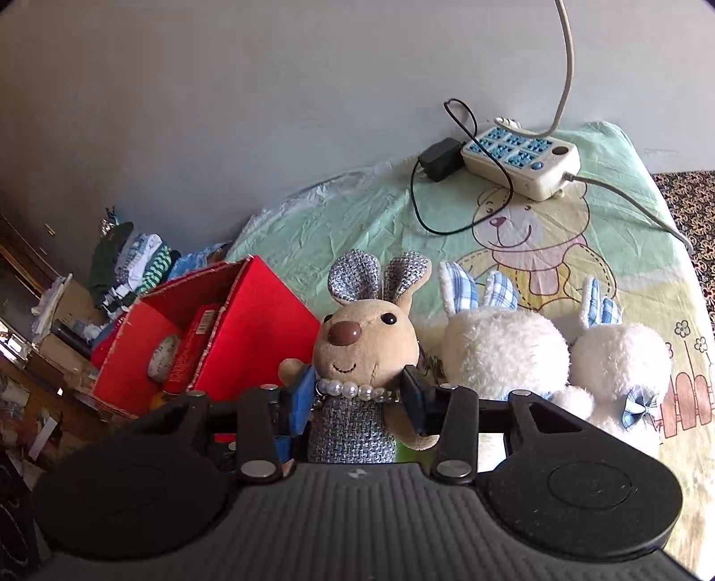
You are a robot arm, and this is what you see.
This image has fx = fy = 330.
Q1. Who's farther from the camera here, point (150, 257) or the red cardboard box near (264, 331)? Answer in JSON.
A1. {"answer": "point (150, 257)"}

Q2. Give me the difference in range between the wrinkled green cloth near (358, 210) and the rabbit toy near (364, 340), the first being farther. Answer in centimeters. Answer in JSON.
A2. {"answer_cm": 38.5}

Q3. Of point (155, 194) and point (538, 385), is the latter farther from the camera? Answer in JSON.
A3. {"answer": false}

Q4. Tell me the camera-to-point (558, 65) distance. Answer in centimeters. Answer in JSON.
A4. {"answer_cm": 33.8}

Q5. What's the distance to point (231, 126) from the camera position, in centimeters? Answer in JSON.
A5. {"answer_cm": 58.2}

